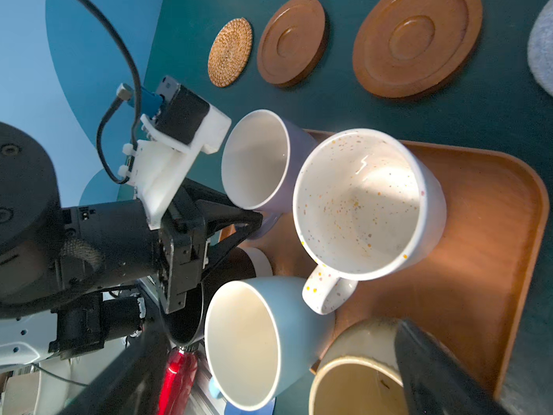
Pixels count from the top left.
Required end-effector translation to the brown wooden coaster @ (294, 37)? A rough figure will do.
Answer: 31 mm to the right, 93 mm up, 327 mm forward.
How far ahead along the tool axis is the light blue cup from the TCP? A rough figure will do.
Answer: About 106 mm.
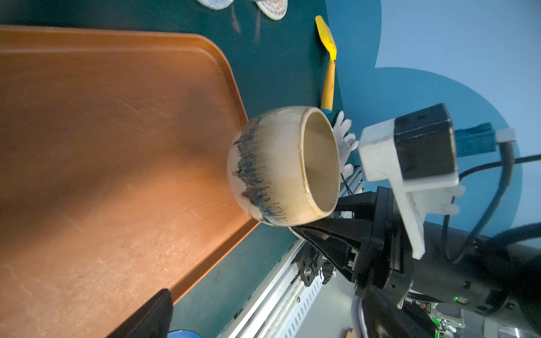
Required end-effector translation to the orange-brown tray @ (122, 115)? A rough figure will do.
Answer: 121 mm to the left, 65 mm up, 110 mm forward.
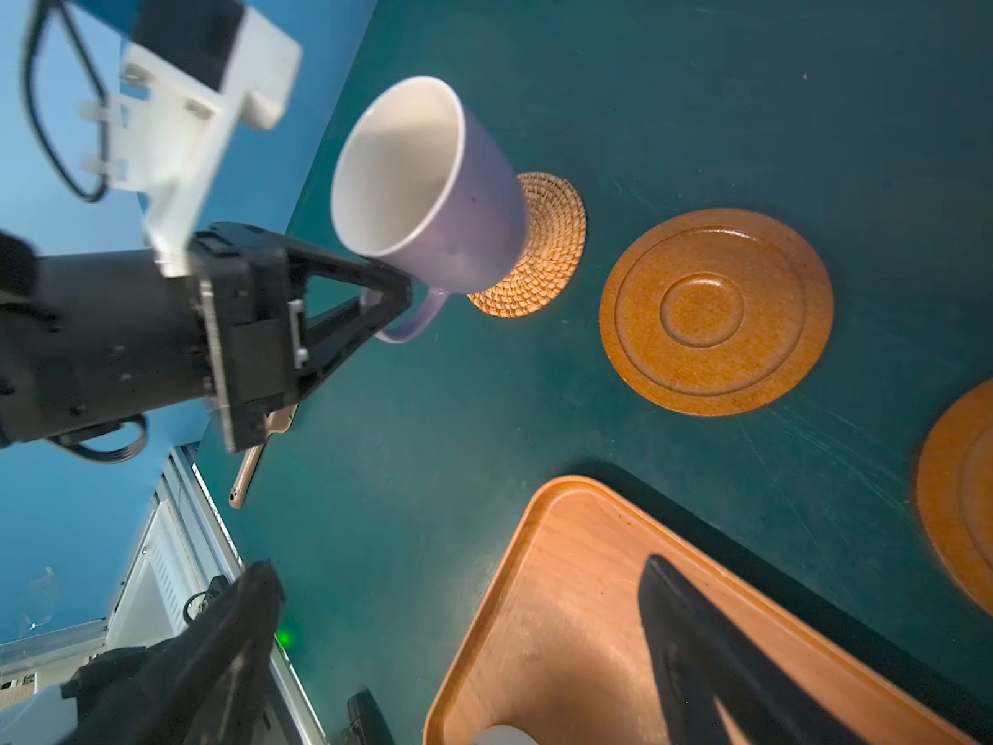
Required end-effector translation to the lilac cup? A rough figure will do.
Answer: 4 mm to the right, 51 mm up, 124 mm forward.
